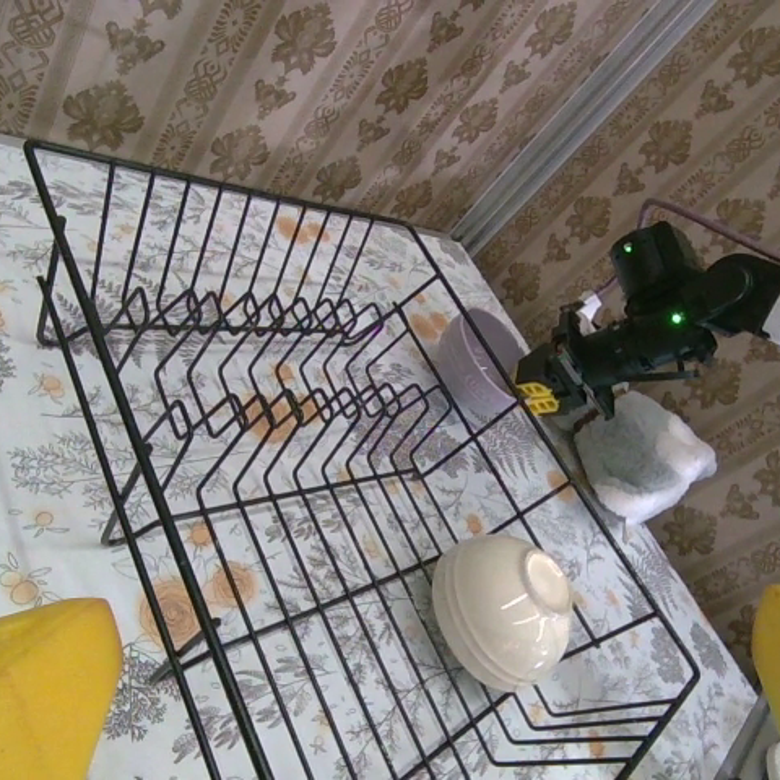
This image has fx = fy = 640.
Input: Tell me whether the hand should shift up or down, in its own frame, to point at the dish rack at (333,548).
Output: down
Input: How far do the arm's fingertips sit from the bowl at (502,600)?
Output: 357 mm
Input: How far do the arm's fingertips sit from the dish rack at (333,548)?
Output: 384 mm
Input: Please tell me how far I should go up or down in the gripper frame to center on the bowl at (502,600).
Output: down by 244 mm
